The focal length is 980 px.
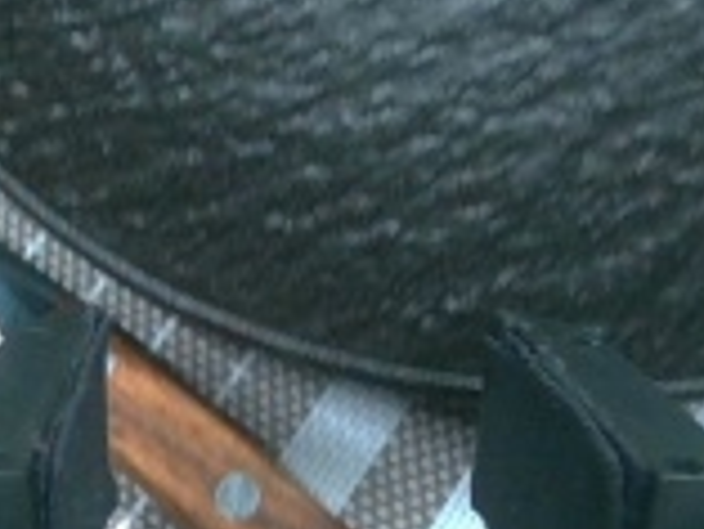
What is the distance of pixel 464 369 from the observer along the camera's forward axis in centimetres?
12.2

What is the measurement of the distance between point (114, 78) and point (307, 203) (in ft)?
0.114

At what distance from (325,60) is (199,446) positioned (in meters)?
0.063

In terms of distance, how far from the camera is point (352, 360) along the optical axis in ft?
0.393

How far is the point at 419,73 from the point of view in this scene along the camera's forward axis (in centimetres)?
15.4

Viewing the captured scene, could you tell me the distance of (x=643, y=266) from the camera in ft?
0.449

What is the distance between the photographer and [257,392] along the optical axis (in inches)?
5.61

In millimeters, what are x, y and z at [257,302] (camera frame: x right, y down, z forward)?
(-12, 5, 123)

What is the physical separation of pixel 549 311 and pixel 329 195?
3.4cm

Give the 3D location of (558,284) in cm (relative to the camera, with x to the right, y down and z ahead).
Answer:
(2.7, 0.3, 13.4)

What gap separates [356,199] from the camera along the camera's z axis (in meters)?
0.139

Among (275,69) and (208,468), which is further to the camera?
(275,69)

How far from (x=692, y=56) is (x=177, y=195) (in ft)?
0.272

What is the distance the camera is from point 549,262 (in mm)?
136

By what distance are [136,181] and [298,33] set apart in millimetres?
39

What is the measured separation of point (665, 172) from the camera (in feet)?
0.485

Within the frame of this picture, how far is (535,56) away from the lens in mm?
159

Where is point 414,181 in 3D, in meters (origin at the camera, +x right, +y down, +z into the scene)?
(0.008, -0.011, 0.143)

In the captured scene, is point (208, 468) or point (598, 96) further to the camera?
point (598, 96)
